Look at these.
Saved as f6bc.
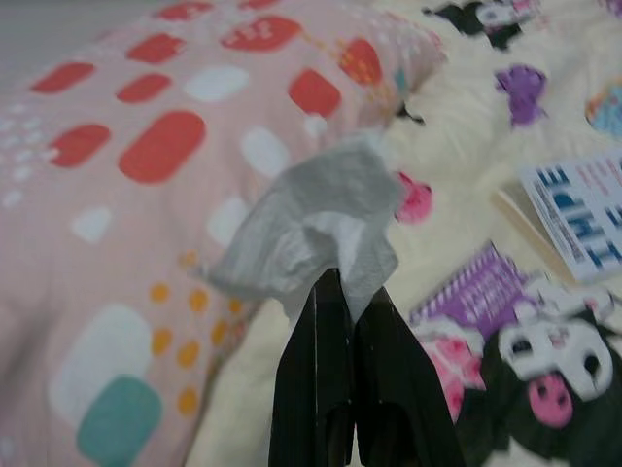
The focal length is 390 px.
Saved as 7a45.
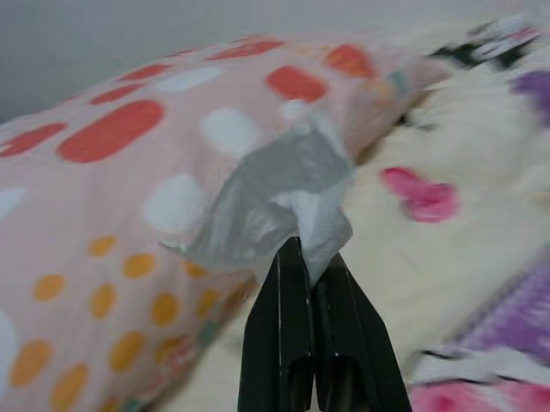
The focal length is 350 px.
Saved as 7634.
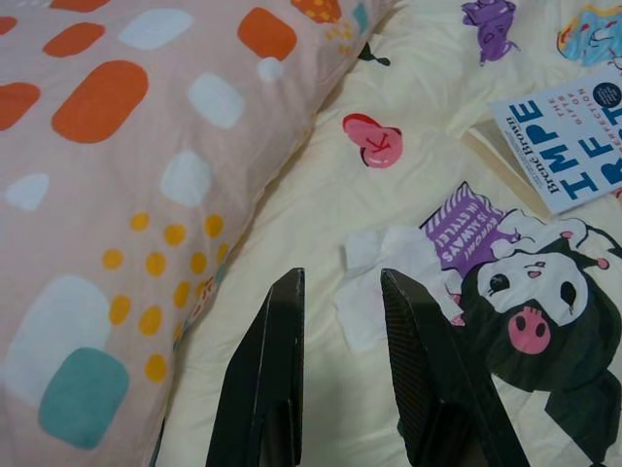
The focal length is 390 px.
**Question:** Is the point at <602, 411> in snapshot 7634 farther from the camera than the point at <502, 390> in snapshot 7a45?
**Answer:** yes

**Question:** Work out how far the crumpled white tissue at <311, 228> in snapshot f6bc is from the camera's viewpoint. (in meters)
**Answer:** 0.115 metres

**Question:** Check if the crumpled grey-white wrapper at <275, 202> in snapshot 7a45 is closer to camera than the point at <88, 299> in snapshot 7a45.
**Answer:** yes

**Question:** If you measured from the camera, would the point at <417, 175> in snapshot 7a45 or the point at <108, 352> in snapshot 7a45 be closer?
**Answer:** the point at <108, 352> in snapshot 7a45

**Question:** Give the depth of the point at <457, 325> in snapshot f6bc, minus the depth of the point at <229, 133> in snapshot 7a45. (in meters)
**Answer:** 0.099 metres

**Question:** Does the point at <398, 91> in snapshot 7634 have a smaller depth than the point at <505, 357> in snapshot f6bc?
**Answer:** no

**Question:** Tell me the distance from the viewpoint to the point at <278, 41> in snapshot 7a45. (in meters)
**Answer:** 0.379 metres

